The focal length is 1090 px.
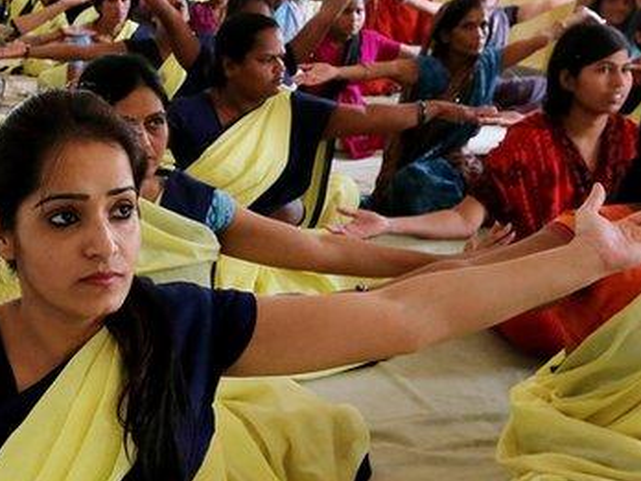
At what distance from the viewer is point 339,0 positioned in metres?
4.16

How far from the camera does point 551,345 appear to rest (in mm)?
3193

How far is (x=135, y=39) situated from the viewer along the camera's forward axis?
17.6 feet

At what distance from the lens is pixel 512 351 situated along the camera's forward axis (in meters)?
3.31

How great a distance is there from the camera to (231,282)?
3063 millimetres

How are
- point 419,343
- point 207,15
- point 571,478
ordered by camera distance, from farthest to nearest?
point 207,15
point 571,478
point 419,343

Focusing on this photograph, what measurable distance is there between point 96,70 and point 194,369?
1.29 metres

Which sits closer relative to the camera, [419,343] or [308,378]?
[419,343]

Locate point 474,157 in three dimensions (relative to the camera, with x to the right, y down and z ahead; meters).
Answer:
(0.62, -0.34, 4.67)

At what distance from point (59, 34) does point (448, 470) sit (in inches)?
150

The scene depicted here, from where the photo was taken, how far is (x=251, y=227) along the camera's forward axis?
2.23 m

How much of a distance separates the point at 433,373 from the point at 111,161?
202 centimetres

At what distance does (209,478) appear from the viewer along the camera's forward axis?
6.80 ft

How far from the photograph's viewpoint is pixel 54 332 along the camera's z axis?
4.18 ft

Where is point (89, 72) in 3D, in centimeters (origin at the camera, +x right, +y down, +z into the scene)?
(-54, -39, 250)

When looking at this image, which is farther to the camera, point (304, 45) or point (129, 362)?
point (304, 45)

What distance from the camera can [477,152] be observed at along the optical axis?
18.2ft

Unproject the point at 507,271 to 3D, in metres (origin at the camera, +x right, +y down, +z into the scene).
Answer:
(0.24, 0.04, 1.50)

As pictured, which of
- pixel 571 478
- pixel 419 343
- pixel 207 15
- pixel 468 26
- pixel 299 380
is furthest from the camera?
pixel 207 15

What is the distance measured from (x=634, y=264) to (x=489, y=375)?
1.59 m

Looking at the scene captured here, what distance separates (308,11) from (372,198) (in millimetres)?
2259

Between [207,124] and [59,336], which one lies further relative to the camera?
[207,124]

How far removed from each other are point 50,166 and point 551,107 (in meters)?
2.29
